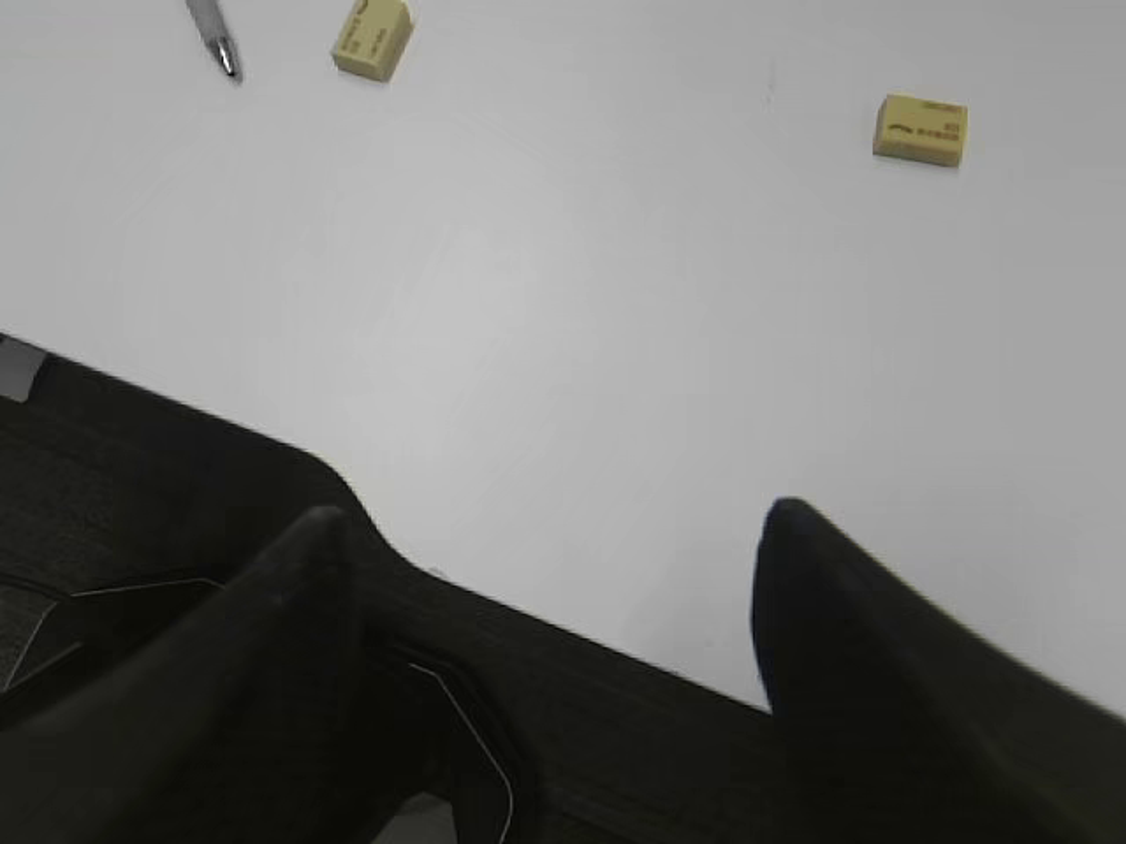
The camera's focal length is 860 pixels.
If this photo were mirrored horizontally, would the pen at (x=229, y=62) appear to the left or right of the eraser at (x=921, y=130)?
Right
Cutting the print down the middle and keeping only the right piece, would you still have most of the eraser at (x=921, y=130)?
Yes
